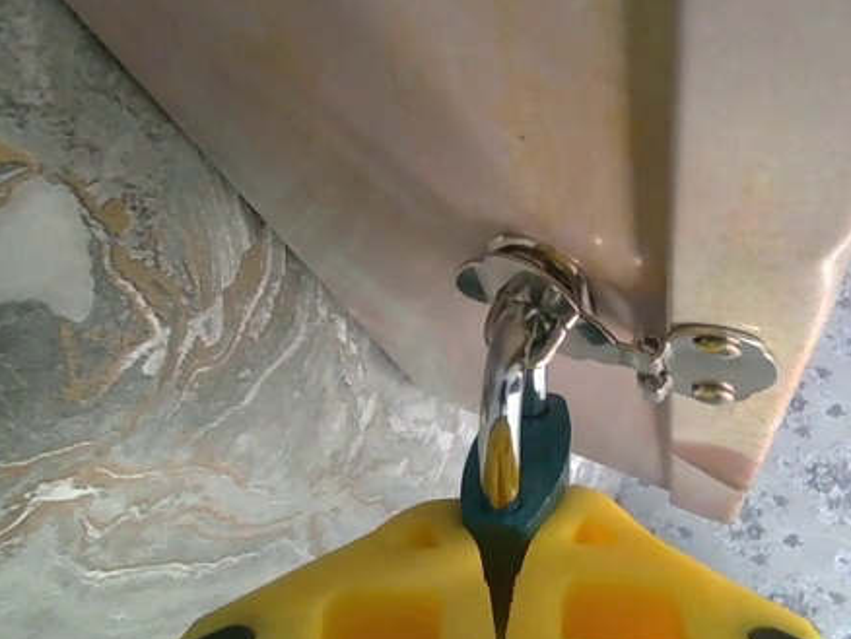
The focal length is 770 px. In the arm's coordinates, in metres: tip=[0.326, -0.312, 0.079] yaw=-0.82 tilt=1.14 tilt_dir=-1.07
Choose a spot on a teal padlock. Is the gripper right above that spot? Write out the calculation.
Teal padlock: at (517, 478)
Where the gripper would land: (128, 386)
Offset right in the picture ≈ 0.000 m
Offset up in the picture ≈ 0.015 m (as if seen from straight overhead; perspective puts the point's pixel below the landing spot)
Picture right, in the arm's axes = (cos(yaw), sin(yaw)) = (cos(-0.82), sin(-0.82)) = (0.682, -0.731)
Picture up, in the arm's axes = (-sin(yaw), cos(yaw)) = (0.731, 0.682)
Move = offset right × picture right + offset up × picture up = 0.000 × (0.682, -0.731) + 0.015 × (0.731, 0.682) = (0.011, 0.010) m
Target = tip + move = (0.326, -0.312) + (0.011, 0.010) = (0.337, -0.302) m
Distance to move = √(0.011² + 0.010²) = 0.015 m
Lined up (within 0.02 m)? 0.015 < 0.02, so yes
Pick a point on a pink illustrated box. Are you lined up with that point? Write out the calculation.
Pink illustrated box: at (442, 28)
Where the gripper would land: (128, 386)
Offset right in the picture ≈ 0.007 m
Offset up in the picture ≈ 0.060 m
Picture right, in the arm's axes = (cos(yaw), sin(yaw)) = (cos(-0.82), sin(-0.82)) = (0.682, -0.731)
Picture up, in the arm's axes = (-sin(yaw), cos(yaw)) = (0.731, 0.682)
Move = offset right × picture right + offset up × picture up = 0.007 × (0.682, -0.731) + 0.060 × (0.731, 0.682) = (0.049, 0.036) m
Target = tip + move = (0.326, -0.312) + (0.049, 0.036) = (0.375, -0.276) m
Distance to move = √(0.049² + 0.036²) = 0.061 m
Lined up (within 0.02 m)? 0.061 ≥ 0.02, so no
